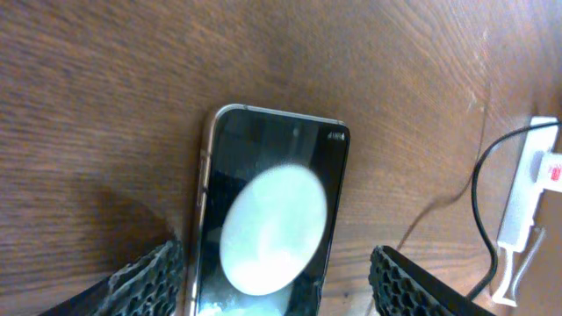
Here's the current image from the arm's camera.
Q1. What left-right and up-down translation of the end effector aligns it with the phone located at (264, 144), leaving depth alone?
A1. 0.5 cm left / 3.0 cm up

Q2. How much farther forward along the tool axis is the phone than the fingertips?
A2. About 2.7 cm

